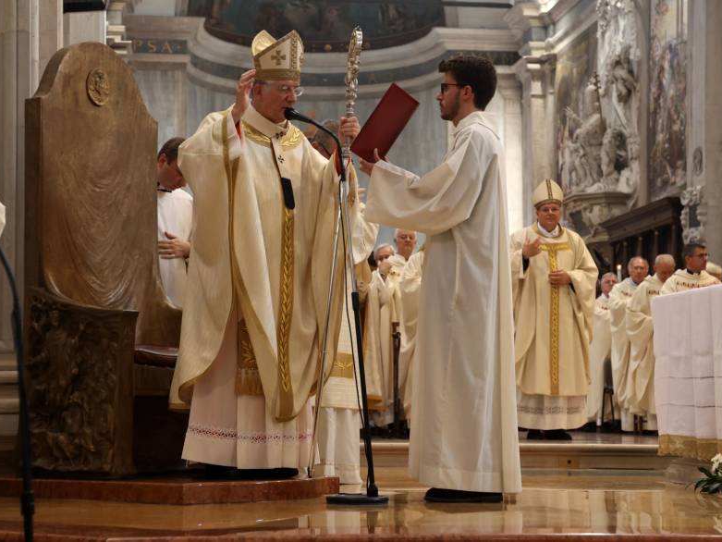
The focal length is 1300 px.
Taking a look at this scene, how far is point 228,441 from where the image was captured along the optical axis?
5474mm

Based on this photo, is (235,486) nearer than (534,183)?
Yes

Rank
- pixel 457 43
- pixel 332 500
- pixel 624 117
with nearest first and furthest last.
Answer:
1. pixel 332 500
2. pixel 624 117
3. pixel 457 43

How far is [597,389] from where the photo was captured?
13883 millimetres

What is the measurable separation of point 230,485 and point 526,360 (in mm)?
5534

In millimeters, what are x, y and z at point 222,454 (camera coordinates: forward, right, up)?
(5450, -581, -769)

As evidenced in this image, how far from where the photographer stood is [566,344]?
34.2 ft

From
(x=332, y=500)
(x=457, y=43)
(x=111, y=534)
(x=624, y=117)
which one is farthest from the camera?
(x=457, y=43)

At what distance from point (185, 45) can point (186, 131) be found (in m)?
1.34

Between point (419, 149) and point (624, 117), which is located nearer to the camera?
point (624, 117)

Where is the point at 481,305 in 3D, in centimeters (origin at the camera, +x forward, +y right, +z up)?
(531, 49, -14)

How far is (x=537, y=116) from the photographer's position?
20.5 metres

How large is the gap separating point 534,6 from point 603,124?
3.15 m

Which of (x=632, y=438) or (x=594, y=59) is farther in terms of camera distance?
(x=594, y=59)

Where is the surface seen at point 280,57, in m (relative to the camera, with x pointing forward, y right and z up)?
(5.63, -0.35, 0.92)

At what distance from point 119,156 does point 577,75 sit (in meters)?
13.9

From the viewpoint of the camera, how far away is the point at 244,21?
2226cm

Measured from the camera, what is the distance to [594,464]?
28.8ft

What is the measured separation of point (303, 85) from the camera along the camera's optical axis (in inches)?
886

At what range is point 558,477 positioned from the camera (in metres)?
8.17

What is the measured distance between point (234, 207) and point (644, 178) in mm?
12112

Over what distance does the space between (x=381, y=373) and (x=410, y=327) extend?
20.3 inches

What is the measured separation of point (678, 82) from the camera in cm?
1561
